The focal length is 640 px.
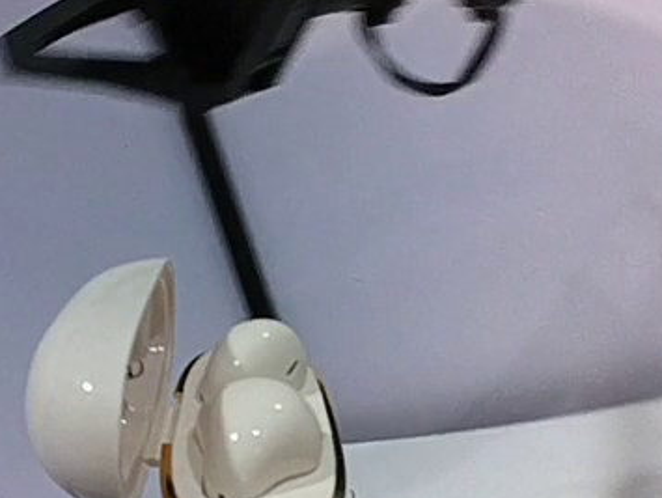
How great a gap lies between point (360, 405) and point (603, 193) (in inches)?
18.97

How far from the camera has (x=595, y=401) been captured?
0.81 metres

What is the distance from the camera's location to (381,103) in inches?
33.46

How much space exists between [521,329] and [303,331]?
34.1cm

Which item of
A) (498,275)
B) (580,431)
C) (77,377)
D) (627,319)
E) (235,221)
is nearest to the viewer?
(77,377)

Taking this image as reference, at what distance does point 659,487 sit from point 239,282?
2.218ft

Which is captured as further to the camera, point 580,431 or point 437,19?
point 437,19

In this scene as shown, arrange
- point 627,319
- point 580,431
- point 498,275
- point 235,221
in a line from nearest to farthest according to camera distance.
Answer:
1. point 580,431
2. point 627,319
3. point 498,275
4. point 235,221

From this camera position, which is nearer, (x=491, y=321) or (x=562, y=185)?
(x=562, y=185)

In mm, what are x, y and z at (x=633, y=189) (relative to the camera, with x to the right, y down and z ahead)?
(373, -67, 728)

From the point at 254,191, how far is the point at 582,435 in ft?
1.94

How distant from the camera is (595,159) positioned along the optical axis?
2.431ft

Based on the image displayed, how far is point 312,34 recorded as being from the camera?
0.87 metres

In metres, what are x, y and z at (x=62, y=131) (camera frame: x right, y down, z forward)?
(-0.340, -0.149, 0.756)

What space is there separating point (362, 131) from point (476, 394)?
0.40 metres

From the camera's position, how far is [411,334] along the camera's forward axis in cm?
91.2

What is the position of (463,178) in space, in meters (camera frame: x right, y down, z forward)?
(0.174, -0.090, 0.825)

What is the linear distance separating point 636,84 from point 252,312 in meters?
0.65

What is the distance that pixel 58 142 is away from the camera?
29.48 inches

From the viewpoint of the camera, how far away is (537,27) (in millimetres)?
732

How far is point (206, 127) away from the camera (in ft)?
3.20

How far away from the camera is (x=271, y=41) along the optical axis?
209 millimetres

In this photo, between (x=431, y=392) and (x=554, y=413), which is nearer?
(x=554, y=413)
